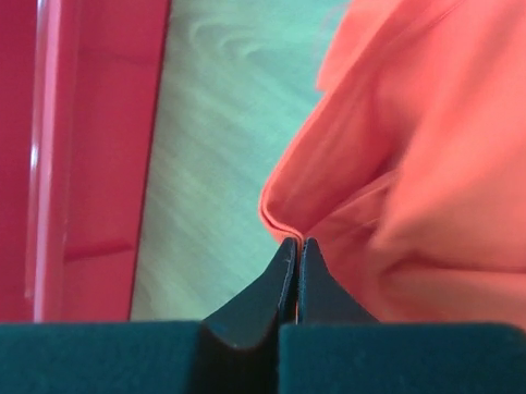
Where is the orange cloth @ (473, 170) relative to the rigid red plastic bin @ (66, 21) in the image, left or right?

right

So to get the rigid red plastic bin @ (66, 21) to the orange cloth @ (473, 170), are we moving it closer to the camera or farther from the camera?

closer

